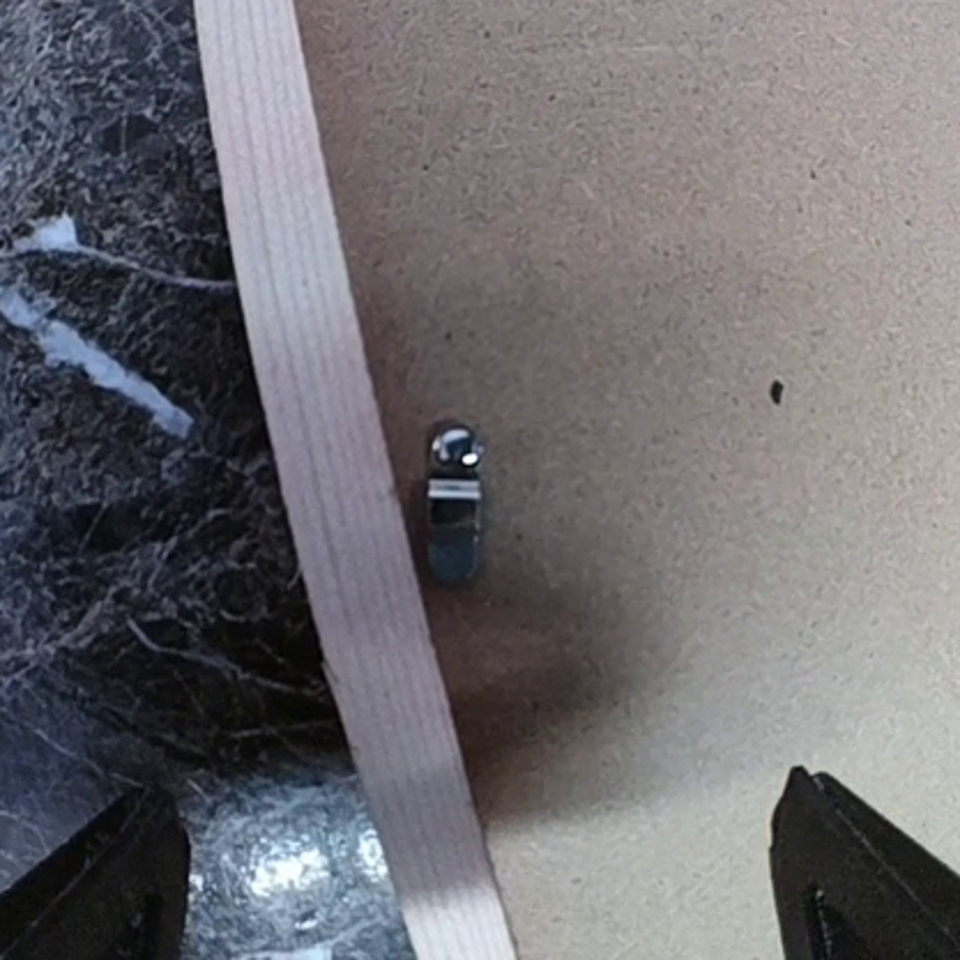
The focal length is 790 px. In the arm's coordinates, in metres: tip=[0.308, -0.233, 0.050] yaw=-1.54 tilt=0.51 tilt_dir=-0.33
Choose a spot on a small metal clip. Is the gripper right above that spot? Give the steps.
Small metal clip: pixel (454, 491)
Going straight down, the gripper lands at: (462, 789)
Offset right in the picture ≈ 0.001 m
Offset up in the picture ≈ 0.044 m
Picture right, in the arm's axes = (cos(yaw), sin(yaw)) = (cos(-1.54), sin(-1.54)) = (0.031, -1.000)
Picture up, in the arm's axes = (-sin(yaw), cos(yaw)) = (1.000, 0.031)
Move = offset right × picture right + offset up × picture up = 0.001 × (0.031, -1.000) + 0.044 × (1.000, 0.031) = (0.044, 0.000) m
Goal = tip + move = (0.308, -0.233) + (0.044, 0.000) = (0.352, -0.233) m
Length of the move = √(0.044² + 0.000²) = 0.044 m
Lined up (within 0.02 m)? 0.044 ≥ 0.02, so no
